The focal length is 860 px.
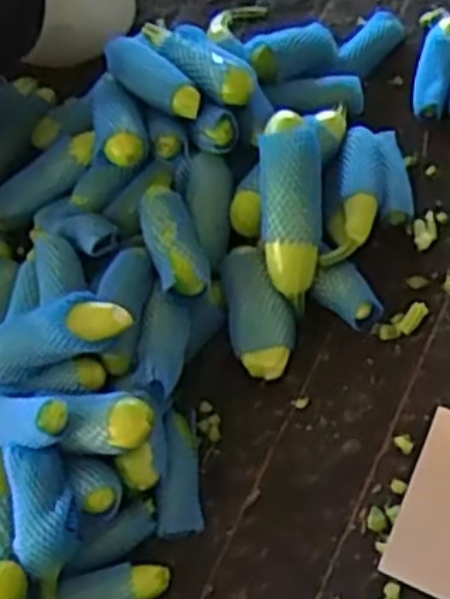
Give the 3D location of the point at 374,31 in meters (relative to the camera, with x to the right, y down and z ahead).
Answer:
(0.237, -0.420, 1.380)

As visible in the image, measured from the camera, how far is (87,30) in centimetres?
142.5

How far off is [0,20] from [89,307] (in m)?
0.484

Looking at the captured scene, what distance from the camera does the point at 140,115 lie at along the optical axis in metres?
1.213

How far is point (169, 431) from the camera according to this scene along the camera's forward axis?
1.109 metres

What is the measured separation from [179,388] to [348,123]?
1.528 ft

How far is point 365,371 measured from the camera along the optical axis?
114.4cm

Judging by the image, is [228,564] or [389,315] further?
[389,315]

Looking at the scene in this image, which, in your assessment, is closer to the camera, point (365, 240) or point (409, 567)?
point (409, 567)

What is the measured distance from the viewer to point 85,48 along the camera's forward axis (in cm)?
145.0

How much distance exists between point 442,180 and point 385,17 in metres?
0.312

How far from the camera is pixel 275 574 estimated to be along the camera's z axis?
3.393ft

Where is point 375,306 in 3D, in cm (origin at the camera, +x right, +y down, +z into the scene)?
(20.5, 1.0, 116.2)

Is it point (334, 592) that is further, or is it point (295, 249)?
point (295, 249)

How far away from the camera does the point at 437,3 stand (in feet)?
4.612

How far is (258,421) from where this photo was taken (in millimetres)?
1140

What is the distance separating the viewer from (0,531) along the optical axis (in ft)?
3.396

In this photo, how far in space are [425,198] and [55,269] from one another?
53.5 cm

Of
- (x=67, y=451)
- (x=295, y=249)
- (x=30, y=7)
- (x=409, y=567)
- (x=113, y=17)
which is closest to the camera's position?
(x=409, y=567)

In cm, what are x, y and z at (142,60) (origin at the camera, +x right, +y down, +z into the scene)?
(-11.5, -33.7, 126.5)

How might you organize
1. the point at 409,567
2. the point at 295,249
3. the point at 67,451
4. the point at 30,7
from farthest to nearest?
the point at 30,7
the point at 295,249
the point at 67,451
the point at 409,567

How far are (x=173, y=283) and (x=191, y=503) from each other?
11.33 inches

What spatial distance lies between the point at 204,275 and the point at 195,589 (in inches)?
15.77
